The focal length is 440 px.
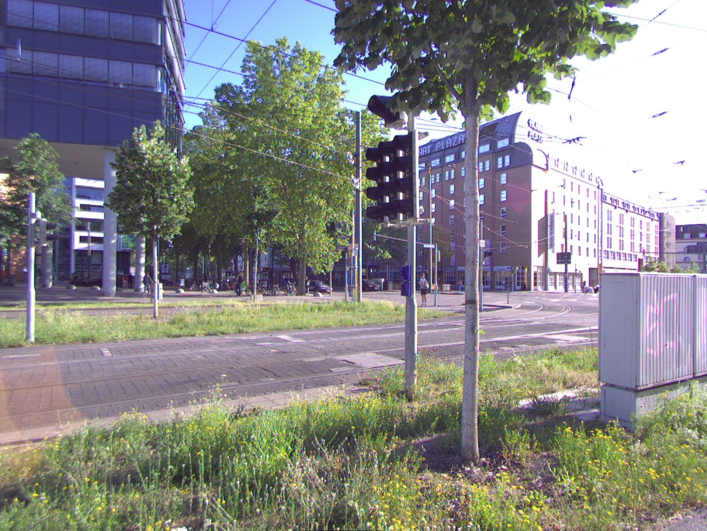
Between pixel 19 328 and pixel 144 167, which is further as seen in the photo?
pixel 144 167

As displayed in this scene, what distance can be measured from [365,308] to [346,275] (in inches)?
133

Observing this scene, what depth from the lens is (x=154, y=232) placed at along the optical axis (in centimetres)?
1418

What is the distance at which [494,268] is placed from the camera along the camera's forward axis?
74.9 meters

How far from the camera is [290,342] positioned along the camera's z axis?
33.6 ft

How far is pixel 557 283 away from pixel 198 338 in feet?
254

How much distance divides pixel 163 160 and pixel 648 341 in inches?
554

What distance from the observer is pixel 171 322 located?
13426 mm

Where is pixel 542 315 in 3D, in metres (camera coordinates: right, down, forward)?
(7.96, 2.04, 18.57)

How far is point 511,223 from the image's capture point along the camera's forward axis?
72180mm

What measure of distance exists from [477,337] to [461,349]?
217 centimetres

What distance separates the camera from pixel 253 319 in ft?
47.2

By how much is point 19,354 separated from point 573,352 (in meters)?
10.9

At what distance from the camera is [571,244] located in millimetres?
81119

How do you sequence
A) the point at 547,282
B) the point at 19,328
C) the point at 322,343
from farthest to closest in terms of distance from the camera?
the point at 547,282
the point at 19,328
the point at 322,343

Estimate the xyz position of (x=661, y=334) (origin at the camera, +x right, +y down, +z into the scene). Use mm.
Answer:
(3134, 676, 4524)

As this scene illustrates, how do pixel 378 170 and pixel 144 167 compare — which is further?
pixel 144 167

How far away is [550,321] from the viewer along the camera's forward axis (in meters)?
16.1

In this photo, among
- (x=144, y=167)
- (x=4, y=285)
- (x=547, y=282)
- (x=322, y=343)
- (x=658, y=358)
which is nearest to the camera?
(x=658, y=358)

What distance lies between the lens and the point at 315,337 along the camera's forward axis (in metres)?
11.5

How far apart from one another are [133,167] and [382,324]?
9.52 m

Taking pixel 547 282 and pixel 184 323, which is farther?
pixel 547 282

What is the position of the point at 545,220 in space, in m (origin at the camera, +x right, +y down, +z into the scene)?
(31.95, -7.23, 73.47)
